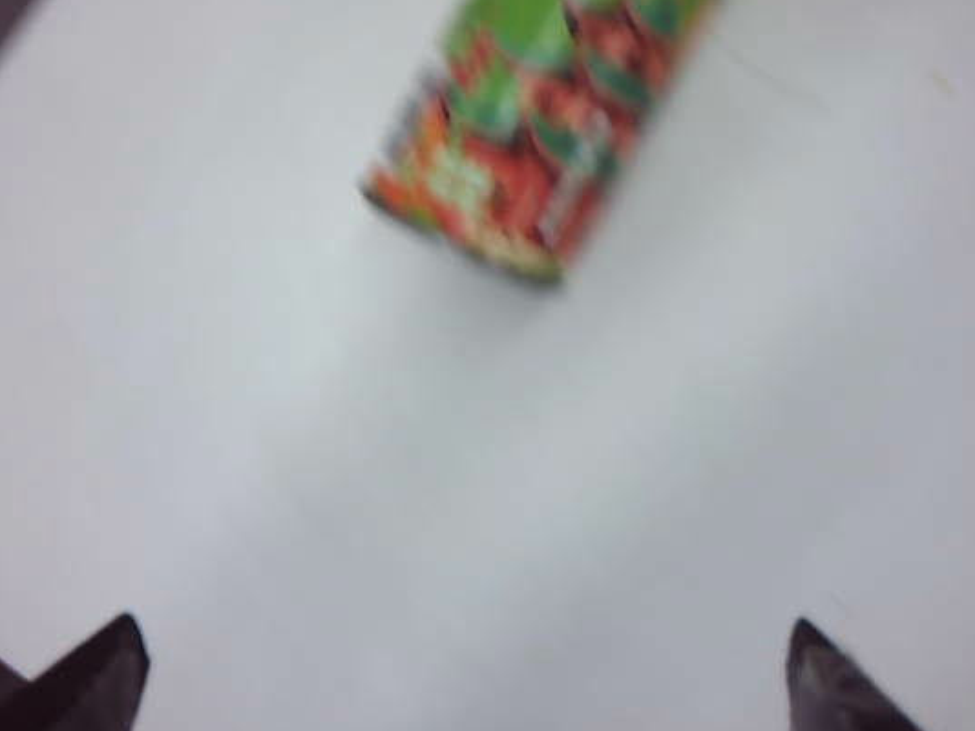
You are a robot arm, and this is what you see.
(1) Give the vertical distance between the gripper's pointing direction and the tub located at (559, 77) in the hand-mounted camera view. Give it in metres.
Solution: 0.03 m up
(2) Forward gap along the gripper's pointing direction between gripper tips and the tub located at (559, 77)? Give it in metres.
Solution: around 0.14 m
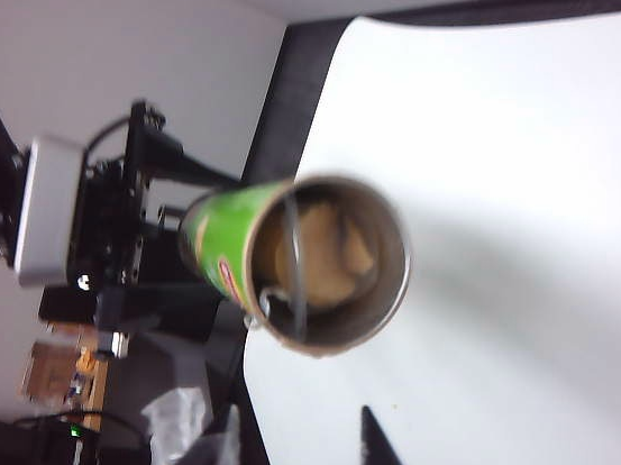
(3) Forward gap along the gripper's pointing direction between gripper tips and the pale-yellow curved chips located at (328, 255)? Give it in metres.
Solution: around 0.11 m
